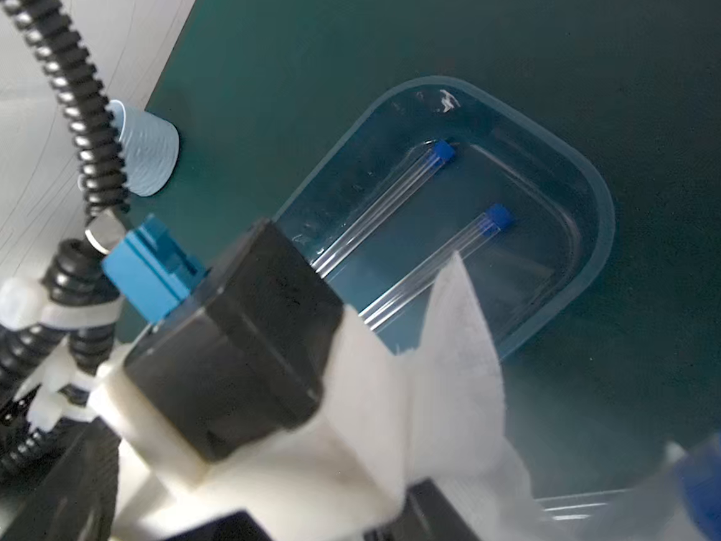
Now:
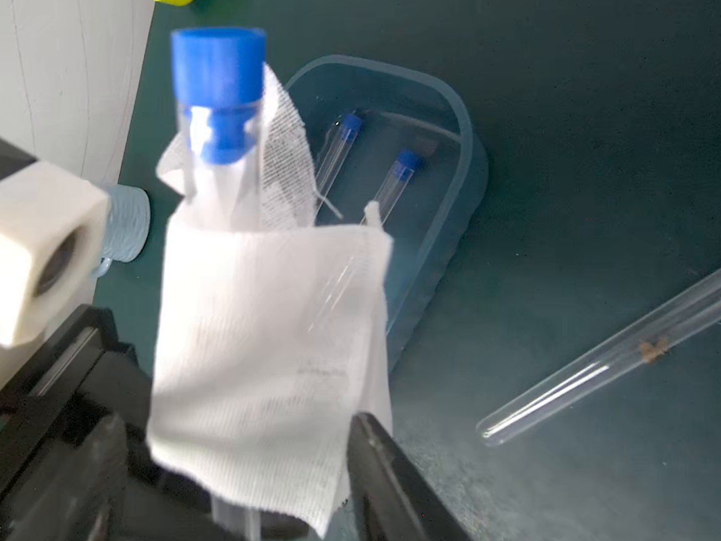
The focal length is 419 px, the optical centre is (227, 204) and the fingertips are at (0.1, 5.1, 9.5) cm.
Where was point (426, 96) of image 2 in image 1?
[558, 167]
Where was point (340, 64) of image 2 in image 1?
[465, 93]
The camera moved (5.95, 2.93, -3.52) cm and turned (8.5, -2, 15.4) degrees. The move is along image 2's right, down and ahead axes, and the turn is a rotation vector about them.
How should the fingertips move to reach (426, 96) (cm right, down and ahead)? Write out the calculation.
Same point in image 1: (558, 167)
Lens distortion: small
With the camera's turn undone = (558, 167) rotated by (-8.5, 2, -15.4) degrees = (562, 139)
Disparity in x = 562 - 426 = 136 px
Pixels from centre = 562 - 227 = 335 px
Depth = (focal length · move right - pixels from centre · move ahead) / disparity = (419 · 5.95 - 335 · (-3.52)) / 136 = (2493.05 - (-1179.2)) / 136 = 3672.25 / 136 = 27.0 cm
Right of the camera ≈ 12.8 cm
Down from the camera ≈ -6.5 cm
Offset = (right, down, depth) - fingertips = (12.8, -6.5, 27.0) - (0.1, 5.1, 9.5) = (12.7, -11.6, 17.5) cm
Between the fingers? no
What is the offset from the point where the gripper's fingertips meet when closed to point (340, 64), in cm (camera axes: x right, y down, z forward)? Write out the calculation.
Same point in image 1: (465, 93)
Lens distortion: small
With the camera's turn undone = (465, 93) rotated by (-8.5, 2, -15.4) degrees = (446, 96)
Disparity in x = 446 - 340 = 106 px
Pixels from centre = 446 - 227 = 219 px
Depth = (focal length · move right - pixels from centre · move ahead) / disparity = (419 · 5.95 - 219 · (-3.52)) / 106 = (2493.05 - (-770.88)) / 106 = 3263.93 / 106 = 30.8 cm
Right of the camera ≈ 8.3 cm
Down from the camera ≈ -9.5 cm
Offset = (right, down, depth) - fingertips = (8.3, -9.5, 30.8) - (0.1, 5.1, 9.5) = (8.2, -14.6, 21.3) cm
Between the fingers? no
